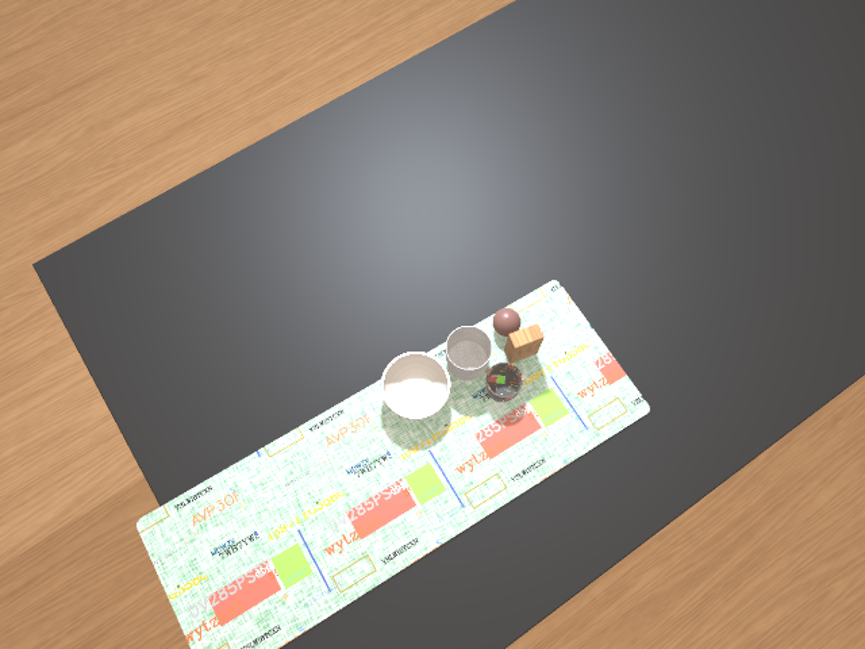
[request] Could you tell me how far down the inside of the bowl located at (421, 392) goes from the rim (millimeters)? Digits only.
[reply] 33
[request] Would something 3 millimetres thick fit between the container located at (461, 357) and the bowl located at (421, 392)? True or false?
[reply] True
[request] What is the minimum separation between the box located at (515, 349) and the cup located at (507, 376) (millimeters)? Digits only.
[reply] 10
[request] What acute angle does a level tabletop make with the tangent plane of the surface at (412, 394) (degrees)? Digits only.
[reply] 0
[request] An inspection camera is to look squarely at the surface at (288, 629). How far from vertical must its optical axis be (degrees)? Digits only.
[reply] 0
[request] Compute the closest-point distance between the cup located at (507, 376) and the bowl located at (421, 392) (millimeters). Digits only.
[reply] 48
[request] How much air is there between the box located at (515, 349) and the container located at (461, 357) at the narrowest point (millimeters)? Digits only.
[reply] 23
